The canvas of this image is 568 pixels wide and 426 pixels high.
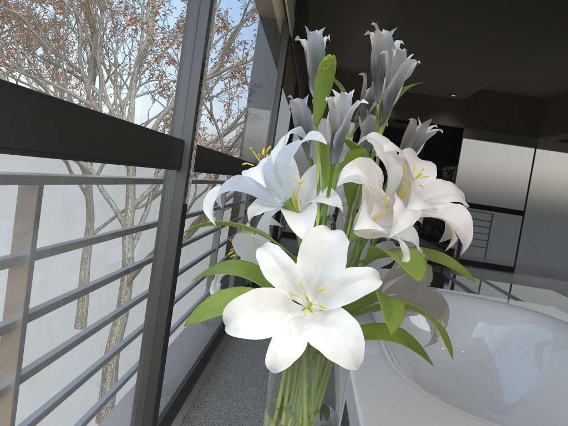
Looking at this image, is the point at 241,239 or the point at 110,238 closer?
the point at 241,239

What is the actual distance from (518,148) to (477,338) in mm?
1971

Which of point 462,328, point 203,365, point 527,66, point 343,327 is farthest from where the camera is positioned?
point 527,66

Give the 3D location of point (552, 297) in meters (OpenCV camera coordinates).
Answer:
(2.21, 0.74, 4.05)

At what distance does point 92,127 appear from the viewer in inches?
34.5

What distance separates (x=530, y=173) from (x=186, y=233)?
5075 millimetres

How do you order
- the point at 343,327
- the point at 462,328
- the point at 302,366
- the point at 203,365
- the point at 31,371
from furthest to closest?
the point at 31,371
the point at 462,328
the point at 203,365
the point at 302,366
the point at 343,327

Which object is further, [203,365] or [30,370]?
[30,370]

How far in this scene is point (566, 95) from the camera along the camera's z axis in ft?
13.0

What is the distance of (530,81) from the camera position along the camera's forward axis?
3.98 m

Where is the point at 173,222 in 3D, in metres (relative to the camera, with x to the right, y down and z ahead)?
(-0.34, 0.04, 1.51)

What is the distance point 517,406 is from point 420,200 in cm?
212

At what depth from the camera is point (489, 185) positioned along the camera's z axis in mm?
4041

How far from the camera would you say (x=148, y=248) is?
1.76m

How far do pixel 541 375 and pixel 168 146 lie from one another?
2.13 meters

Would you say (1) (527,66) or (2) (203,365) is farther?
(1) (527,66)

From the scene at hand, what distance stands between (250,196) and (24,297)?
7.74ft

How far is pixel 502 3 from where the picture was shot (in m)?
3.96

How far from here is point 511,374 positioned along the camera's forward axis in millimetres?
2523

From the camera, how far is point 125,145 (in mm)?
1037

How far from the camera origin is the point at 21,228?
10.8 feet

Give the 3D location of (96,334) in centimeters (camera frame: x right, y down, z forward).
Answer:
(-62, 42, 164)

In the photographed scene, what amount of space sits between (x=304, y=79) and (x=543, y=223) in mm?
2293
